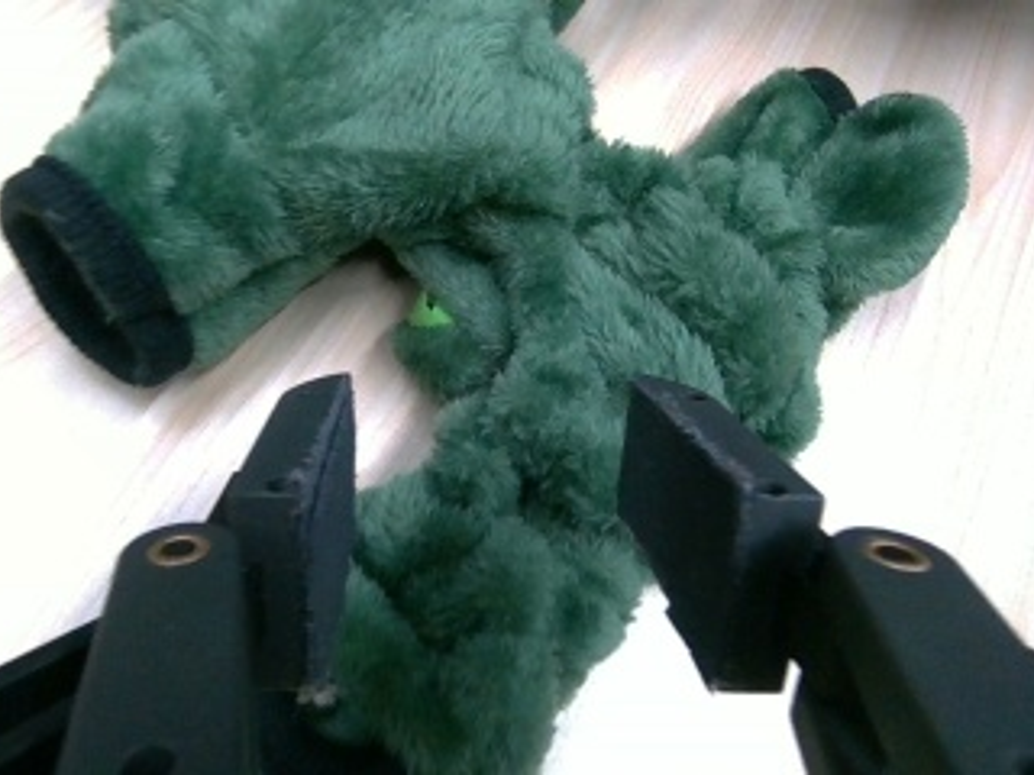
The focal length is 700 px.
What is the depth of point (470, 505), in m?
0.133
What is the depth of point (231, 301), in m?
0.151
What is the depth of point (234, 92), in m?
0.141
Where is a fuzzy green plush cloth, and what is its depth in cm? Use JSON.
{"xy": [298, 130], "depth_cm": 14.4}
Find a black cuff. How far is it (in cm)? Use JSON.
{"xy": [95, 279], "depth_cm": 13.2}
